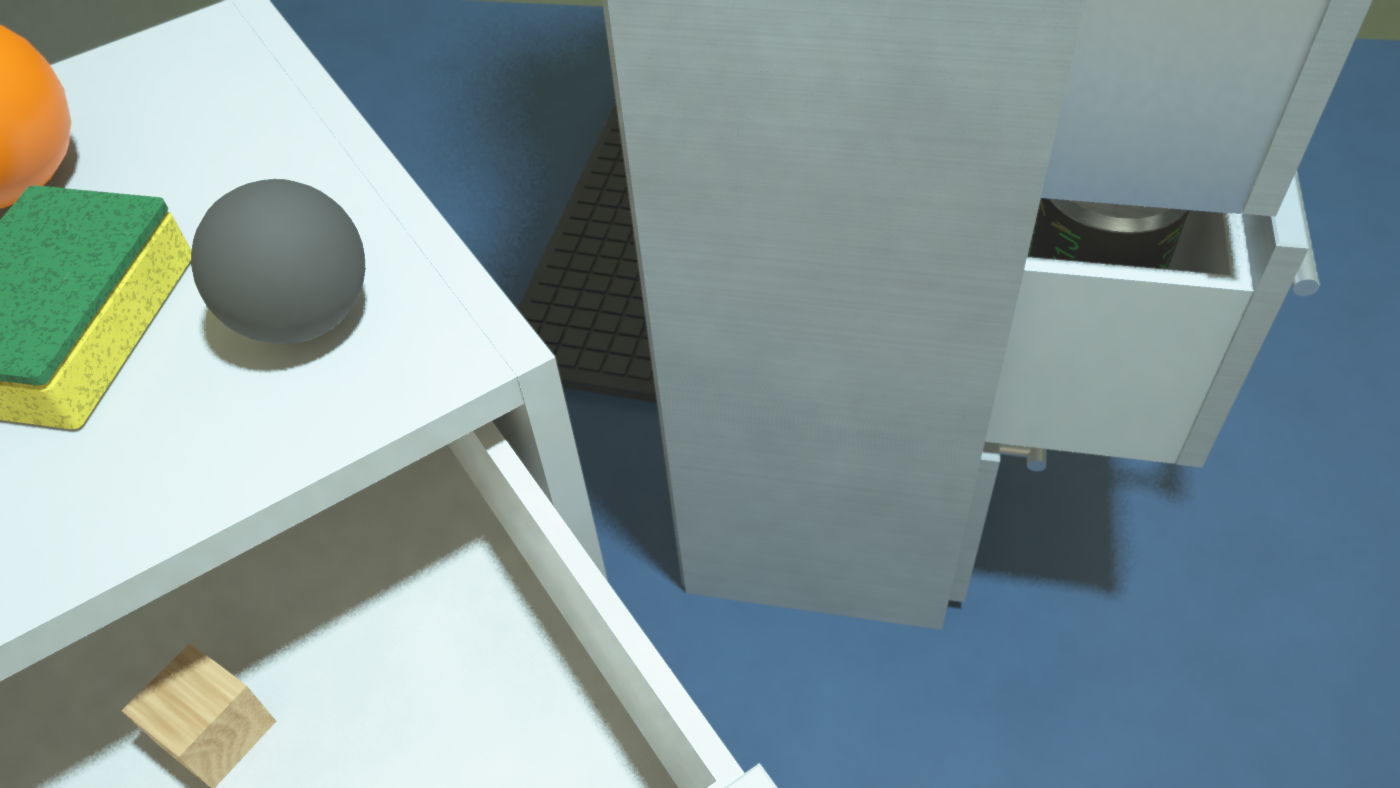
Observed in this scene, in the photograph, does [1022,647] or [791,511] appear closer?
[791,511]

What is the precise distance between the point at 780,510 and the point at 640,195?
229mm

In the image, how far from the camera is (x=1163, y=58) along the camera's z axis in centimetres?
39.8

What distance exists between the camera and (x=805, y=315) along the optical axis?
509mm

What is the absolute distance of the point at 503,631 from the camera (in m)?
0.455

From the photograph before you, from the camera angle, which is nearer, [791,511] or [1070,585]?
[791,511]

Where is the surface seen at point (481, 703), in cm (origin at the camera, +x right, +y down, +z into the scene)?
(-8.3, 11.7, 43.6)

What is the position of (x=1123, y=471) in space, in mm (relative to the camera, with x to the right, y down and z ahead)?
(283, 52, 769)

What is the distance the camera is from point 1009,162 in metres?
0.424

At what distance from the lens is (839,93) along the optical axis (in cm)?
41.5

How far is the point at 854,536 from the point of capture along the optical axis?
2.103ft

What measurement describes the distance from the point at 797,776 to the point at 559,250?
45.3 centimetres

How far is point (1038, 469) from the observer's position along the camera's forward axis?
67.5cm

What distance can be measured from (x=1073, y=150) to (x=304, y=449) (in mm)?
299

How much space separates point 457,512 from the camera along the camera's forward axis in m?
0.492

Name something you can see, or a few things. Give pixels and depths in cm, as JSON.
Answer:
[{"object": "ball", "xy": [278, 261], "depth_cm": 37.2}, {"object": "sponge", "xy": [78, 295], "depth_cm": 39.1}]

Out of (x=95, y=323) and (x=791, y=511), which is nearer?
(x=95, y=323)

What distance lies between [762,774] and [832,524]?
12.63 inches
